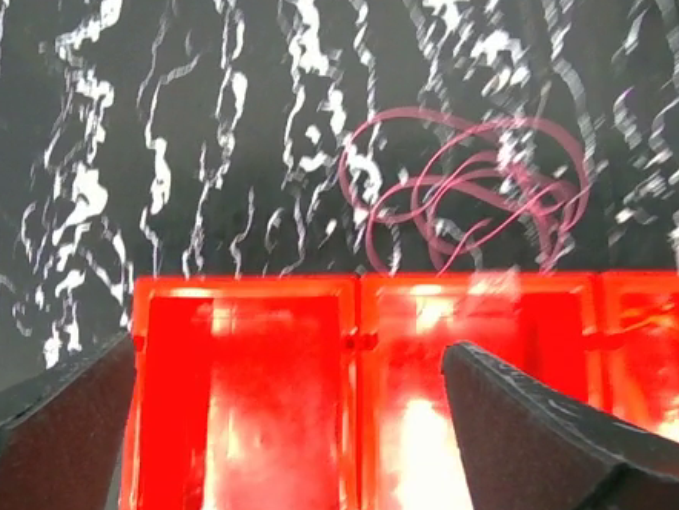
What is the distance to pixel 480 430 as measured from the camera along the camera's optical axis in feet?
0.412

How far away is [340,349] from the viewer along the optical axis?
1.017ft

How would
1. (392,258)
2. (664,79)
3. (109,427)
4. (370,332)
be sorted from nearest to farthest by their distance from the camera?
(109,427) → (370,332) → (392,258) → (664,79)

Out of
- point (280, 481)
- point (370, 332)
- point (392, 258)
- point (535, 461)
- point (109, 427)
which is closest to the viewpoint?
point (535, 461)

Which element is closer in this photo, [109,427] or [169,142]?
[109,427]

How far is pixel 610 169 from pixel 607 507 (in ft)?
1.217

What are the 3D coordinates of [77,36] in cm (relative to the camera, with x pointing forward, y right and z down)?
(44.5, -19.9, -16.6)

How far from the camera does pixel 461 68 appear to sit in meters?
0.429

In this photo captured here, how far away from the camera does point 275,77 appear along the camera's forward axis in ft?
1.416

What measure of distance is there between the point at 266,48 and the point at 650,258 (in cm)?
29.7

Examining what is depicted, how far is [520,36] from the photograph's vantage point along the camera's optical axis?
43.4 centimetres

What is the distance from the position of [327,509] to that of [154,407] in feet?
0.418

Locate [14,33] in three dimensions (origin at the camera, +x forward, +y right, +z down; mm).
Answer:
(448, -251, -172)

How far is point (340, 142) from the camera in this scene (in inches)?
16.47

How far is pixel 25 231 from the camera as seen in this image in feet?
1.341

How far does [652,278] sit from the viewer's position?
0.310 metres

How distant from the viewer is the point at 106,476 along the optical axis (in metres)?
0.128

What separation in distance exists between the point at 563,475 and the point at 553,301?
0.245m

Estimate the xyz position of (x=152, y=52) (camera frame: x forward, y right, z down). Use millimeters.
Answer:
(440, -139, -150)

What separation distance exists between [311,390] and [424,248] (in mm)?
119

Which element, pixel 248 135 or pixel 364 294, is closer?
pixel 364 294

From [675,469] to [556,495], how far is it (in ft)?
0.067
